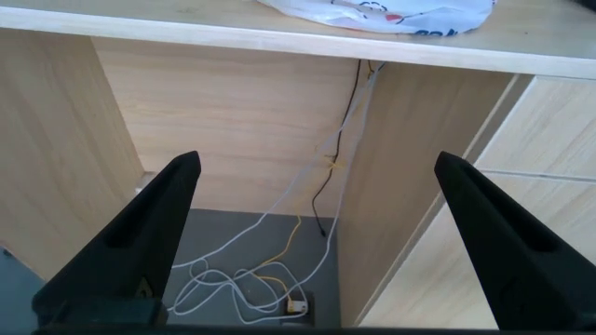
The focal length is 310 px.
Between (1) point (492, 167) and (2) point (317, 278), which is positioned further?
(2) point (317, 278)

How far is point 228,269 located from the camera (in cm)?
110.0

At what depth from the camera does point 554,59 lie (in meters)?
0.299

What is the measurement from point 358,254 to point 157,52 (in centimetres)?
76.7

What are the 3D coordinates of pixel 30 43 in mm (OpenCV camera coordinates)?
(-525, -259, 598)

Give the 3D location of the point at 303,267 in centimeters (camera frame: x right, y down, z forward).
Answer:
(2.2, 34.4, 112.8)

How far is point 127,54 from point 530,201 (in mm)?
920

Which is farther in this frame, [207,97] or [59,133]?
[207,97]

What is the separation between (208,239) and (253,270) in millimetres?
215

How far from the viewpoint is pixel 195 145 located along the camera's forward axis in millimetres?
1019

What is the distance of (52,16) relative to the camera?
354mm

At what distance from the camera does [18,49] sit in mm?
574

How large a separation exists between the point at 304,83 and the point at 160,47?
0.385m

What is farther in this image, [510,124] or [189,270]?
[189,270]

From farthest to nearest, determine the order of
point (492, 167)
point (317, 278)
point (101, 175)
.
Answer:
point (317, 278)
point (101, 175)
point (492, 167)

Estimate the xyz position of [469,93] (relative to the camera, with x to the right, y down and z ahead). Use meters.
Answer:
(0.230, -0.108, 0.404)

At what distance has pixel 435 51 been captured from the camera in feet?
0.968

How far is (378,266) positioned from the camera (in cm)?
70.3

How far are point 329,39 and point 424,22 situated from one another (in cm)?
9.3

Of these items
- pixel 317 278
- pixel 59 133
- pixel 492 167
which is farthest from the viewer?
pixel 317 278

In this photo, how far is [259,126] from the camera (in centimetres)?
94.5

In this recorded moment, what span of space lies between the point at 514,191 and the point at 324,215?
34.23 inches

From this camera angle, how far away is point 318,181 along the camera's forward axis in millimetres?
1115
